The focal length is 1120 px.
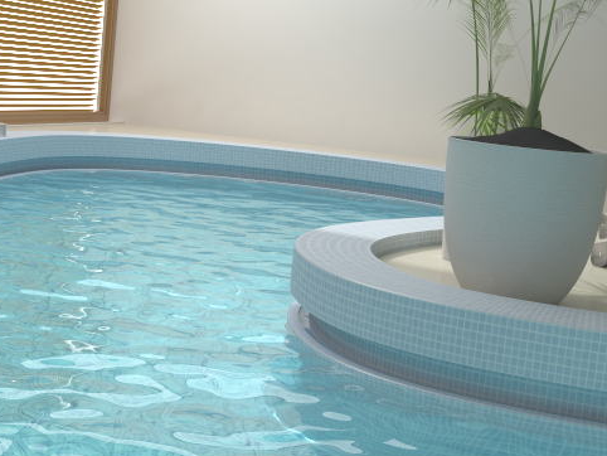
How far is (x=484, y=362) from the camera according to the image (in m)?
3.99

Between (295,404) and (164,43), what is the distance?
10.6 m

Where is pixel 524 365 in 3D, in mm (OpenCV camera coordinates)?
(765, 478, 3945)

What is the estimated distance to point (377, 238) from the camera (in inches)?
217

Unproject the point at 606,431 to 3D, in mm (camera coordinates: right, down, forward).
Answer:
(1024, 688, 3874)

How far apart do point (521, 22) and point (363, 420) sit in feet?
31.9

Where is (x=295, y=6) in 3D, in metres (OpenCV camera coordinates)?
(-0.10, -2.66, 13.37)

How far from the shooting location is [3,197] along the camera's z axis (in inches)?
319

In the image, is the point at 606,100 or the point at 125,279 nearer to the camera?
the point at 125,279

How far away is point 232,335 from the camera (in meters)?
4.65

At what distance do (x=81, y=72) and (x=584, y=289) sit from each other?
9858 mm

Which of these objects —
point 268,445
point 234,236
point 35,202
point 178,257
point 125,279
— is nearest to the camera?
point 268,445

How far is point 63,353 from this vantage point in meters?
4.10

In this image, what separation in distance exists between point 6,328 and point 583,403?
2.19 m

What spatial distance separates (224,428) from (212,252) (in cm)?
323

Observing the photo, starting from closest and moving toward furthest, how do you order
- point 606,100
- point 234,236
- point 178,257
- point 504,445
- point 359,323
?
point 504,445 < point 359,323 < point 178,257 < point 234,236 < point 606,100

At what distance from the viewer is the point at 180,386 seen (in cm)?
385

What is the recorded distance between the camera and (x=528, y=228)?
439 cm

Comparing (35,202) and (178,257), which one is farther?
(35,202)

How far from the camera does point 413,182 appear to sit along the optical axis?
1064 cm

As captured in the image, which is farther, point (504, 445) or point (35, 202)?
point (35, 202)

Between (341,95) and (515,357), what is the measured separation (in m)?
9.60

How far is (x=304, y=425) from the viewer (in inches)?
141
